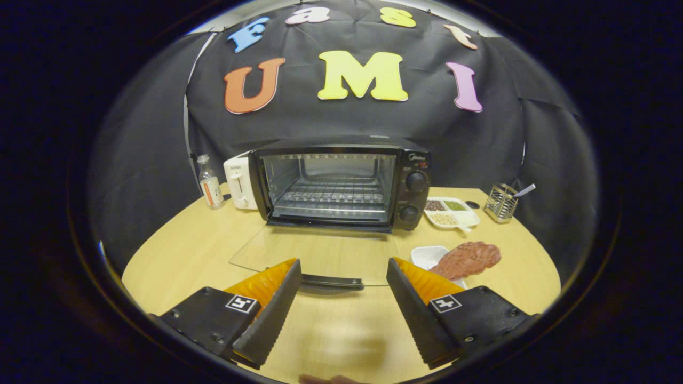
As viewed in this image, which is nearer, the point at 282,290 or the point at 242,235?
the point at 282,290

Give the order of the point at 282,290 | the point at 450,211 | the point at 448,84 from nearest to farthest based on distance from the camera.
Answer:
the point at 282,290 < the point at 450,211 < the point at 448,84

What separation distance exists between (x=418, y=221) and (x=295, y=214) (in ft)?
0.881

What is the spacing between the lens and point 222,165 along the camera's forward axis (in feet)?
2.162

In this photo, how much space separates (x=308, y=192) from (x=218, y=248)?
291 mm

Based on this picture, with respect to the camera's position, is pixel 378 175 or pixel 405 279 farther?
pixel 378 175

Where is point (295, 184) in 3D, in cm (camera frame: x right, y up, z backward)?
(-15.0, 3.4, -49.0)

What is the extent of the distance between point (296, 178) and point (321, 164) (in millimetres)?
100

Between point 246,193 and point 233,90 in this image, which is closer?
point 246,193

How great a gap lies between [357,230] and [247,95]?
0.755m

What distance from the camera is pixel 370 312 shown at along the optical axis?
0.613ft

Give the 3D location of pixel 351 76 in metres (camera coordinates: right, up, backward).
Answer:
(0.022, 0.531, -0.510)

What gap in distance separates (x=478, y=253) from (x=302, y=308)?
0.272 meters

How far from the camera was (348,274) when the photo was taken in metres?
0.259

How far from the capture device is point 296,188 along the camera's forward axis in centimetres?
47.3

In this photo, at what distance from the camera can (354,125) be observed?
1.967 feet

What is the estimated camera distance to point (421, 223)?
391 mm

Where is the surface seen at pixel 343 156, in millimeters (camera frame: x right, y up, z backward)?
(-5, 77, -295)

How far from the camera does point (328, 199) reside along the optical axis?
427mm

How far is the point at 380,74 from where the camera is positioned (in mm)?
503

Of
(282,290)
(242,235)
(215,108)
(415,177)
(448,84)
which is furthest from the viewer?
(215,108)

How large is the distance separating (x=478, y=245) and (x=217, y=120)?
3.334 ft

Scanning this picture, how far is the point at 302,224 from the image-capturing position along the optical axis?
1.165 feet
